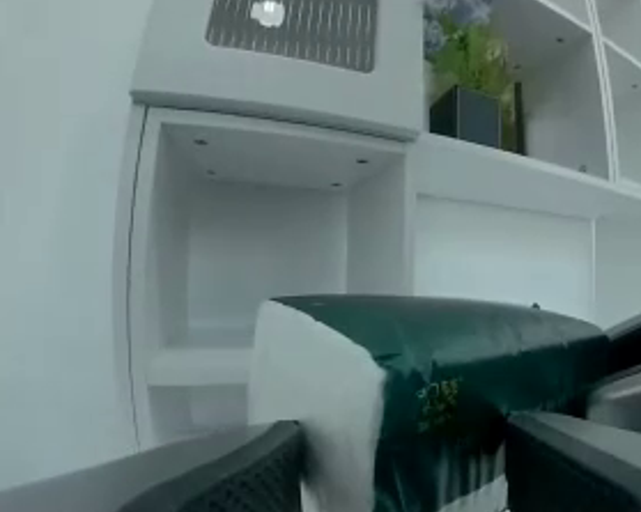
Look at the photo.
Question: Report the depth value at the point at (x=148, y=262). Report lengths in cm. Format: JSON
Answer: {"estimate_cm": 33.0}

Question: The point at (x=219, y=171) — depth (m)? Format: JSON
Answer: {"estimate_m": 0.506}

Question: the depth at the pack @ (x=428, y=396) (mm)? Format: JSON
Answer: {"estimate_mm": 75}

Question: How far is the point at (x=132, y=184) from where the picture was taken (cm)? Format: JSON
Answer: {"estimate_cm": 32.1}

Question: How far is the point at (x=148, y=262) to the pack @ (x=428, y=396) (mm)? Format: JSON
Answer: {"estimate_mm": 319}

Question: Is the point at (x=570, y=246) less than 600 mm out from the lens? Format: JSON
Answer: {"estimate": false}

